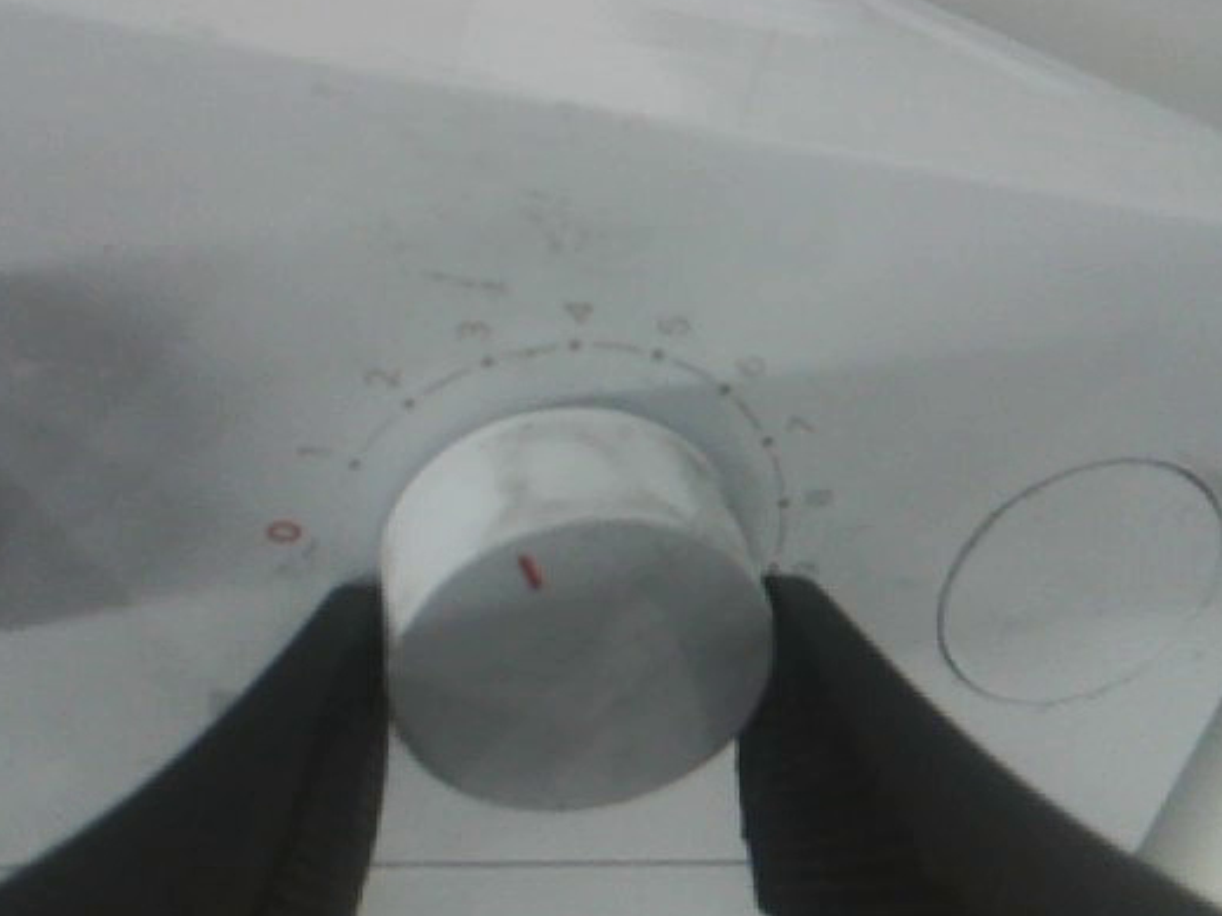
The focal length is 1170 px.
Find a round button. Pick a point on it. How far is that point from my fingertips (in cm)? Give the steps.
Where the fingertips would meet: at (558, 676), depth ~ 12.0 cm
Round button: at (580, 613), depth ~ 10.3 cm
Ahead = object depth - fingertip depth = 10.3 - 12.0 = -1.7 cm
Right of the fingertips ~ 0.2 cm
Down from the fingertips ~ -1.0 cm
Total distance = sqrt(ahead**2 + right**2 + down**2) = sqrt((-1.7)**2 + 0.2**2 + (-1.0)**2) = 2.0 cm
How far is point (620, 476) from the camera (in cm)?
10.4
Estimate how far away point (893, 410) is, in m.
0.120
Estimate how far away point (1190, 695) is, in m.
0.148
